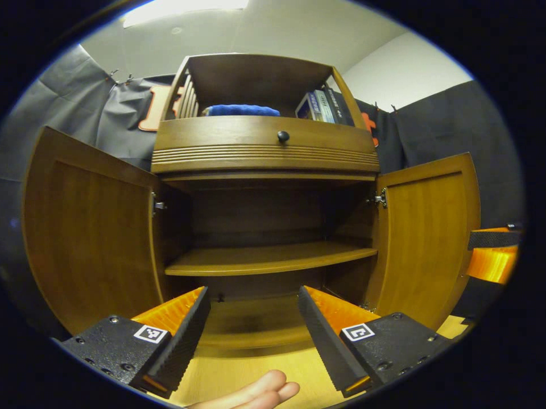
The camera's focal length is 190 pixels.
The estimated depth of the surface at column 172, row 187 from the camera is 40.2 centimetres.
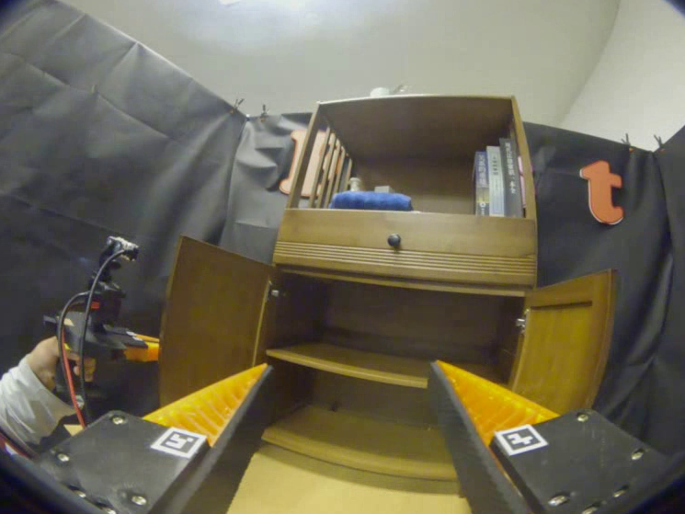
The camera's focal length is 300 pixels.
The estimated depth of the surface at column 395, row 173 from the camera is 99.9 centimetres.
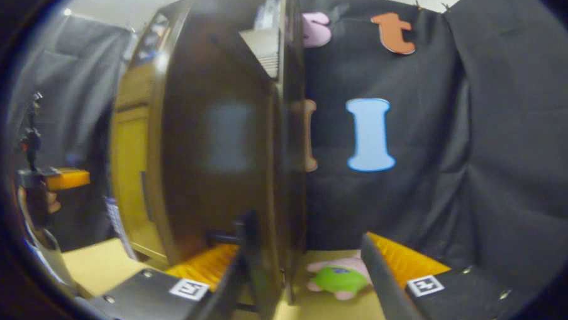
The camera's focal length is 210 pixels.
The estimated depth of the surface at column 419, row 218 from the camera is 57.9 centimetres.
